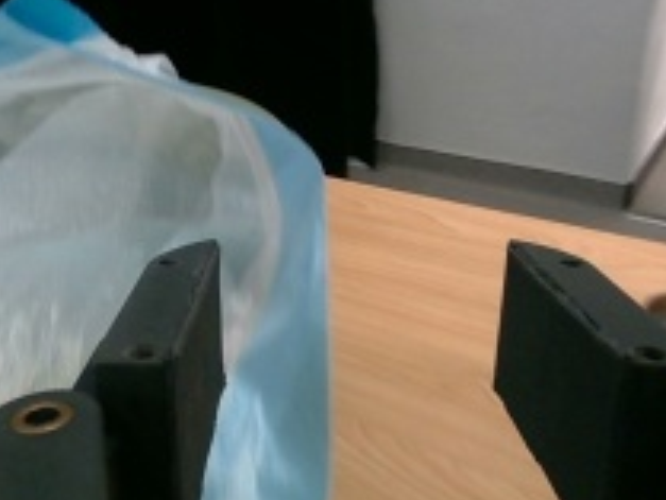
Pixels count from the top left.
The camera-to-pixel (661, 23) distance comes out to 170 centimeters.
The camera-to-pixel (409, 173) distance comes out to 214 centimeters.
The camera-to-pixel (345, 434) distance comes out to 37 centimeters.
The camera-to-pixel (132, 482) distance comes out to 8 centimeters.
